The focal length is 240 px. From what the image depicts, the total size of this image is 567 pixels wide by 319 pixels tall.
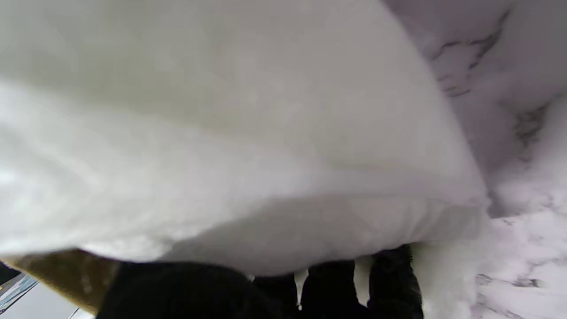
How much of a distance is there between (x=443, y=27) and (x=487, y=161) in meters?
0.067

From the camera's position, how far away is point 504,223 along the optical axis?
13.0cm

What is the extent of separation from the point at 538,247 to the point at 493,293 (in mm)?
54

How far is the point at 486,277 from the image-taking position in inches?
6.19

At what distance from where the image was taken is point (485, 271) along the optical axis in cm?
15.4

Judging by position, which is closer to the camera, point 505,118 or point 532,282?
point 505,118

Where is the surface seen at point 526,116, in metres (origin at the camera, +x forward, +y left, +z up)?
(0.099, -0.103, 0.022)

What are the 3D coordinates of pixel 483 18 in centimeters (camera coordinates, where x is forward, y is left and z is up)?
(8.7, -7.5, 5.5)

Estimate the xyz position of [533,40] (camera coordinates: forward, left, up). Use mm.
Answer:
(85, -92, 46)

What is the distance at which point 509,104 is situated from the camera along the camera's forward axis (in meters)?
0.099

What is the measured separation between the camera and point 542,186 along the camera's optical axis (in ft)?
0.364

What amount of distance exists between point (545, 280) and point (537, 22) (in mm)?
146

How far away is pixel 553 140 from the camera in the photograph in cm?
9.9

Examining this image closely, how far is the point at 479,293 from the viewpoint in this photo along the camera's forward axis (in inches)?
6.60

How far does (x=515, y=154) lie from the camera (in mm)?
108

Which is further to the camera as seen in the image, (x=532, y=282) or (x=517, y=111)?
(x=532, y=282)

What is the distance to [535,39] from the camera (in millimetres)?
84

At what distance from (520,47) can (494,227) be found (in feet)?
0.314
